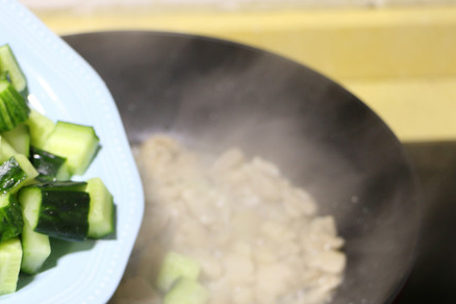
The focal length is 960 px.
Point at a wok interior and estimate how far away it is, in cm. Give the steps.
Location: (279, 135)
Edge pixels: (71, 35), (412, 256)
Size in pixels = √((412 − 71)² + (256 − 35)²) = 406 px
True size ≈ 22.5 cm
Distance from the camera = focal length × true size ÷ size in pixels = 960 × 22.5 ÷ 406 = 53.2 cm
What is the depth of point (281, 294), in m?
0.47
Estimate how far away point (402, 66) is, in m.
0.60
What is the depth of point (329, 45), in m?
0.59
